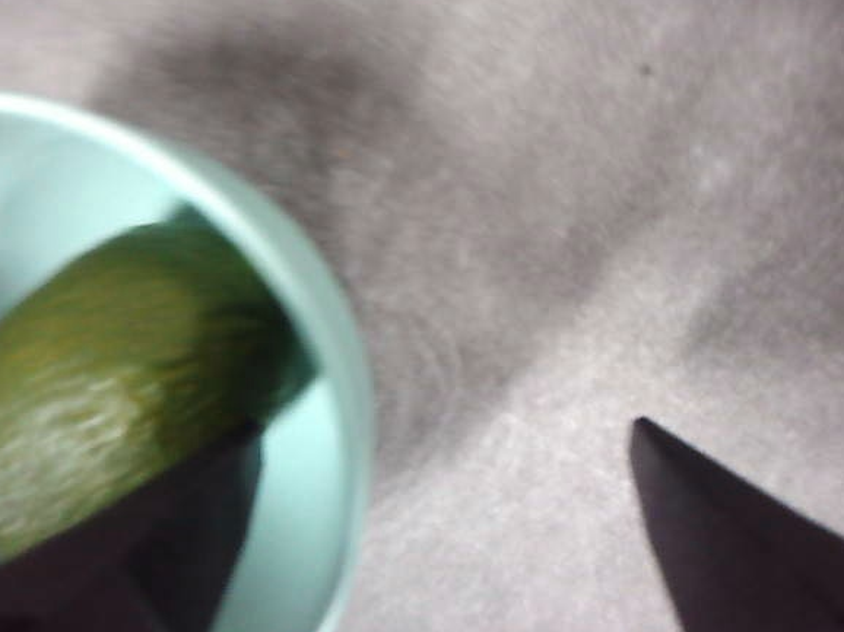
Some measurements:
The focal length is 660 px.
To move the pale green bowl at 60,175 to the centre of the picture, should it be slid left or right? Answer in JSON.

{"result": "right"}

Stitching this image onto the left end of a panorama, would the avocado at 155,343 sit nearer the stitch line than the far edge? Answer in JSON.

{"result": "no"}

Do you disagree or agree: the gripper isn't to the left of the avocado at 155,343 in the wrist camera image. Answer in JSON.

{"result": "agree"}

